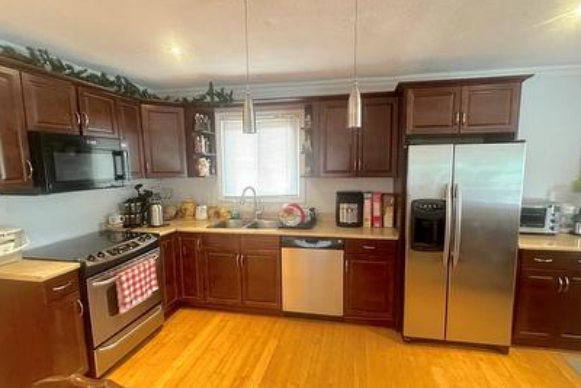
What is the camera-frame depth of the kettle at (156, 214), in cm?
319.3
